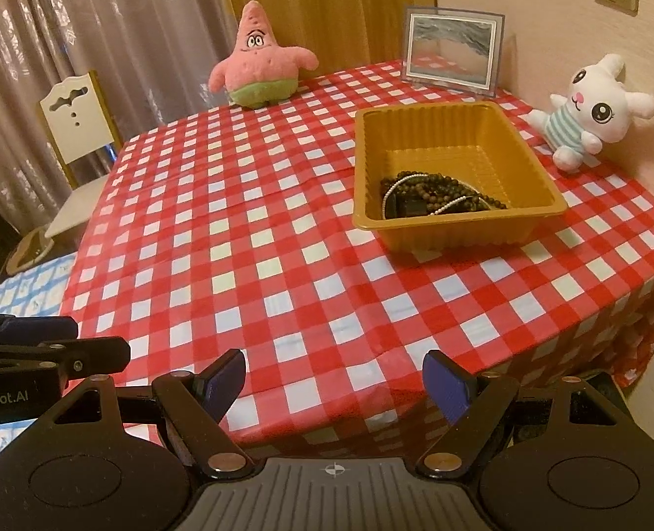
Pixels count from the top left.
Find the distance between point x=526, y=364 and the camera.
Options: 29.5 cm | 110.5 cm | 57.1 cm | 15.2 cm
29.5 cm
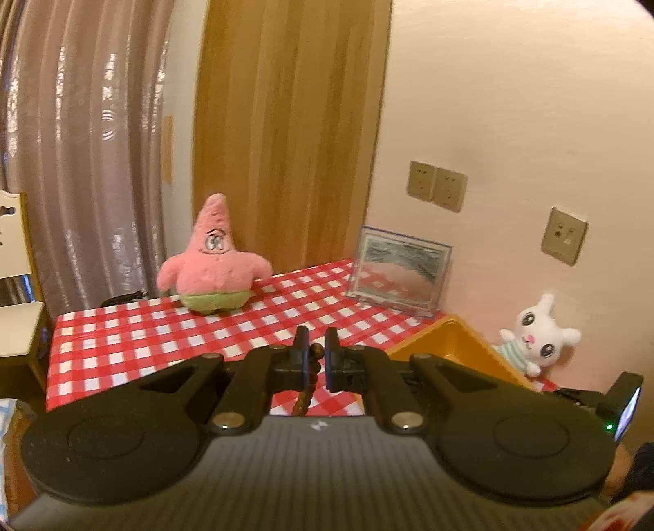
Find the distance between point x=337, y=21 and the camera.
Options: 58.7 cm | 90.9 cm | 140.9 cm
58.7 cm
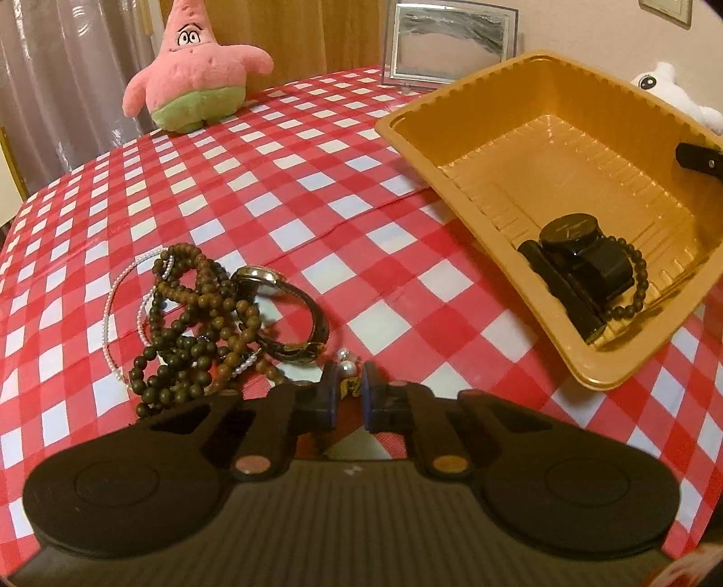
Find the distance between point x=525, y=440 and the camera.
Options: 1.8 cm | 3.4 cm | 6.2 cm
6.2 cm
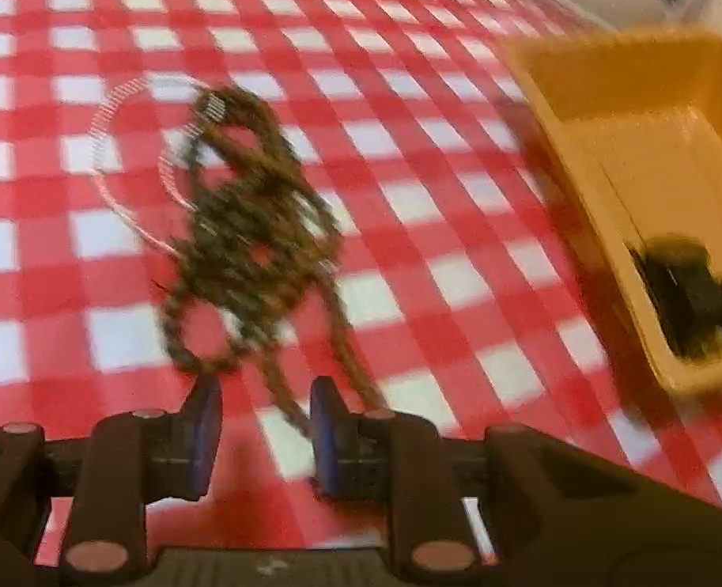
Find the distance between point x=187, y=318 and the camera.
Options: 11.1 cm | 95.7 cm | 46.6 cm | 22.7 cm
22.7 cm
